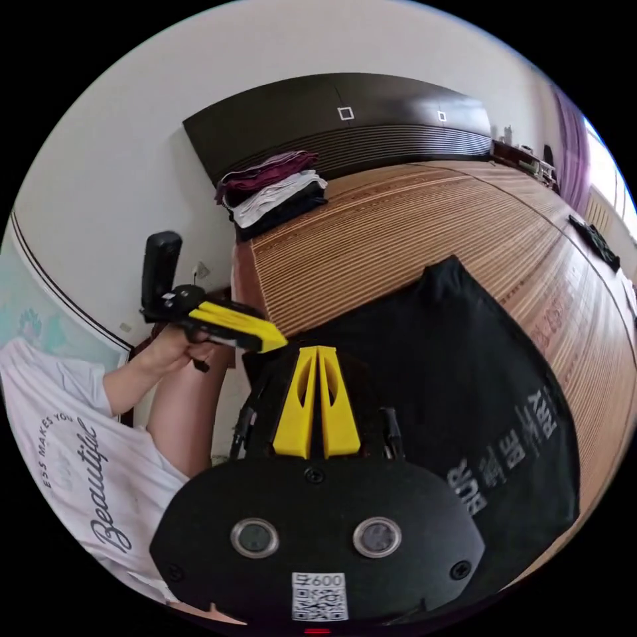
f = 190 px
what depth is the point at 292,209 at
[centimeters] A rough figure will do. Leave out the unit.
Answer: 56
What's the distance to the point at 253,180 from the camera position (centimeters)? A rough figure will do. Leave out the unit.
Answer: 51
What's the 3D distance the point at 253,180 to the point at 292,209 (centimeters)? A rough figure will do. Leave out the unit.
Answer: 18
